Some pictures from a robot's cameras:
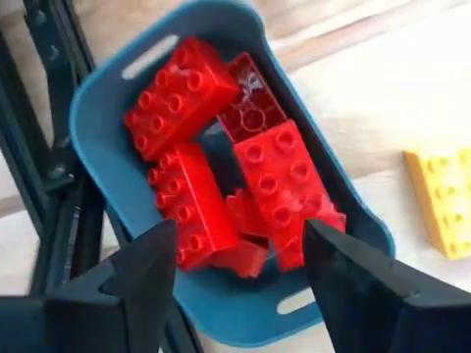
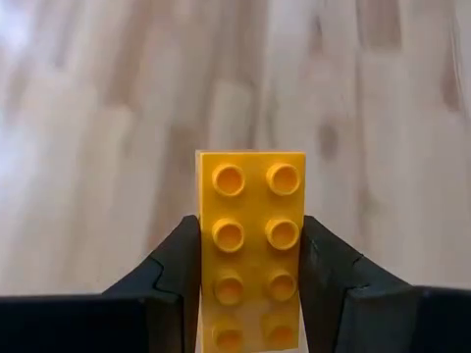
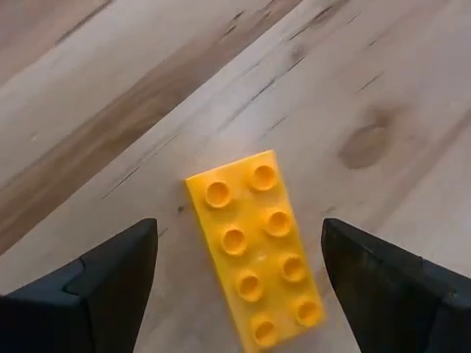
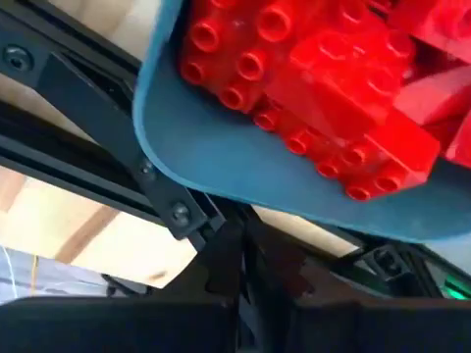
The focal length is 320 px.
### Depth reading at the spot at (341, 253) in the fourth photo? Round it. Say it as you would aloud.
Twenty-five centimetres.

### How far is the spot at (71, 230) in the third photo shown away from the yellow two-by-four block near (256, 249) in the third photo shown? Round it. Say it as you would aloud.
Seven centimetres.

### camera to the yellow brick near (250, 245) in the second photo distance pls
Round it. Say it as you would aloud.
Nine centimetres.

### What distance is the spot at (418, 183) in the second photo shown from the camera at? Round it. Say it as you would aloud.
Twenty-seven centimetres.

